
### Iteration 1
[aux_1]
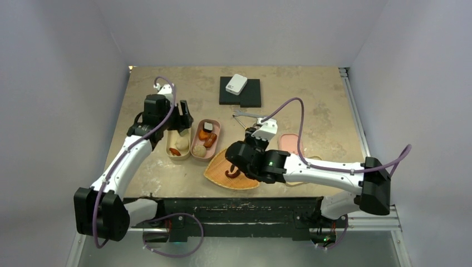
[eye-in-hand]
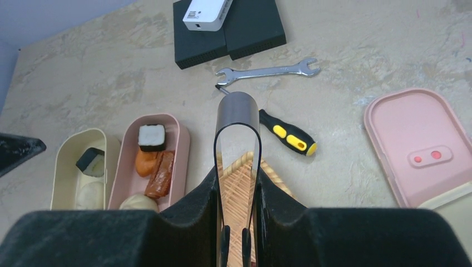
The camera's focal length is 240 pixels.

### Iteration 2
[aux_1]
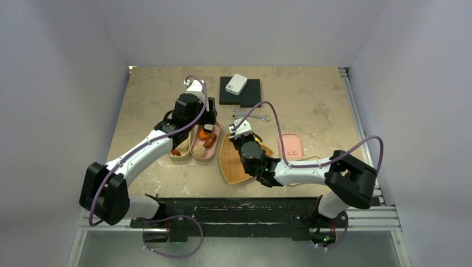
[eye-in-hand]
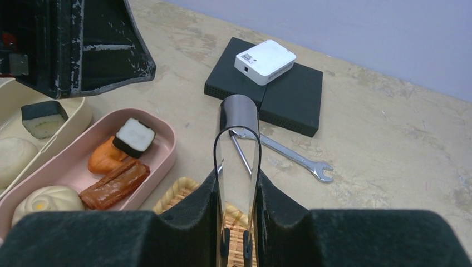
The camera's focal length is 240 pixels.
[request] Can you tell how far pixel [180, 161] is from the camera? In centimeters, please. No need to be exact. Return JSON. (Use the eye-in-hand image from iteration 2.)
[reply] {"answer_cm": 33}
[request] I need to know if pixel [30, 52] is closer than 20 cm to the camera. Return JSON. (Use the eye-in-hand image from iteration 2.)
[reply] {"answer": true}
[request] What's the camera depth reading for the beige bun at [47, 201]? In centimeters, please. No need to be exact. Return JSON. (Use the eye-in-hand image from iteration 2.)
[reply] {"answer_cm": 23}
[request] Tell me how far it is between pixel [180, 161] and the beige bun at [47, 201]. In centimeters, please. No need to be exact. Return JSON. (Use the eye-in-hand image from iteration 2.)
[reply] {"answer_cm": 15}
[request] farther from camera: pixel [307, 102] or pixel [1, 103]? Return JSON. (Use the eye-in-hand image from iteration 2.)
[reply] {"answer": "pixel [307, 102]"}
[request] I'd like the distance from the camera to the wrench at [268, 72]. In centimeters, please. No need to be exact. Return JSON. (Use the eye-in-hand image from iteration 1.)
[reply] {"answer_cm": 40}
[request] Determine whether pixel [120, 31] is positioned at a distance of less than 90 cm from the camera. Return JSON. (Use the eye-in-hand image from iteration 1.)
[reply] {"answer": true}
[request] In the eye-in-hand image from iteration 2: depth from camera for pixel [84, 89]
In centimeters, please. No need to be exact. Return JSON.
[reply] {"answer_cm": 12}
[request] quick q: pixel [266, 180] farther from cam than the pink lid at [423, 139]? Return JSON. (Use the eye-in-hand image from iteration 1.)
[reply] {"answer": false}
